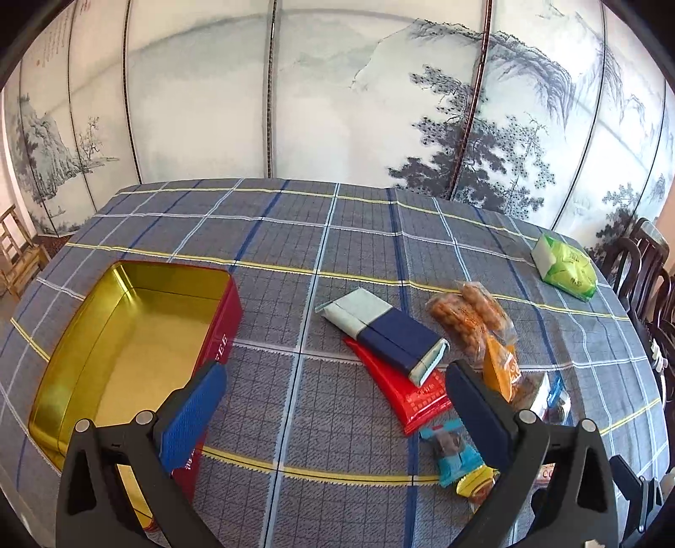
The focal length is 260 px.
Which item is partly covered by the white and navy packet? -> A shiny red packet lies partly under it.
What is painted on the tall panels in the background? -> Trees and misty mountains
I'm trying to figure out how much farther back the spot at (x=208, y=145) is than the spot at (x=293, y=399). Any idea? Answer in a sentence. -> Depth difference is 390 millimetres.
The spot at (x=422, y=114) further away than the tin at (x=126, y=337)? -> Yes
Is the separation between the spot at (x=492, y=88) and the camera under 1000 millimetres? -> Yes
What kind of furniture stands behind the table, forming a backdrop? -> A folding screen with several pale panels stands behind the table.
